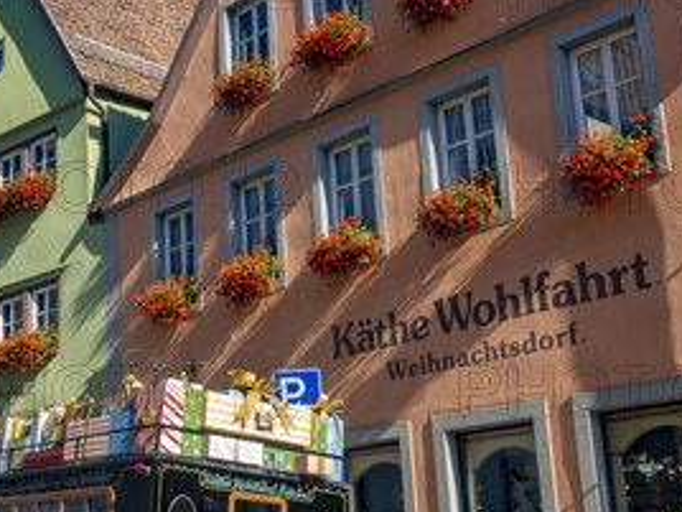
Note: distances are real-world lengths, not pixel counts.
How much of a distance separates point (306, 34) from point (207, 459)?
9.61 metres

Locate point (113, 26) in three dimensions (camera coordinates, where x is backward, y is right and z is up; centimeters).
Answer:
(-2404, -461, 465)

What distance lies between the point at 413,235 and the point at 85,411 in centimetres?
721

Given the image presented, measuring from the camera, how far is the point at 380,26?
1649 centimetres

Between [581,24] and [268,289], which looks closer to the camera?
[581,24]

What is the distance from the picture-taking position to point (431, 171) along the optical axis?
50.7ft

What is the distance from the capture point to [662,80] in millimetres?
13499

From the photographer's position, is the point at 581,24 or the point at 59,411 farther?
the point at 581,24

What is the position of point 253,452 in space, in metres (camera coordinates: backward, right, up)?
(-8.92, -0.66, -1.47)

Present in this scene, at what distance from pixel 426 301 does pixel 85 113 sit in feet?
28.8

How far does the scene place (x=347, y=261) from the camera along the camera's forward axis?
622 inches

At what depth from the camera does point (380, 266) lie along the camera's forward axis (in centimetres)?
1573

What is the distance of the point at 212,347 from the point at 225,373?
0.54 metres

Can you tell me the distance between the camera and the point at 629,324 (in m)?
13.2

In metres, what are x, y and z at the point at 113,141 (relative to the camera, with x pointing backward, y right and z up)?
(-21.19, -4.07, 2.05)

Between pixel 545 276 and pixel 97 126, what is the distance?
33.1 feet

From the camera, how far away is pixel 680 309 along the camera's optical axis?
1285 centimetres

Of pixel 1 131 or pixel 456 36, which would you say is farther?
pixel 1 131

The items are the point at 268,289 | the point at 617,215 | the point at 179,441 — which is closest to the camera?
the point at 179,441

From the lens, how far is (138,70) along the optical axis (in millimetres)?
22996

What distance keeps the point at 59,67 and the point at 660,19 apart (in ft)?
38.8

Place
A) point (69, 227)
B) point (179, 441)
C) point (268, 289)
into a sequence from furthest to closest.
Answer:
point (69, 227), point (268, 289), point (179, 441)

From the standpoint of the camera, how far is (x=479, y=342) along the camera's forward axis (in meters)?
14.4
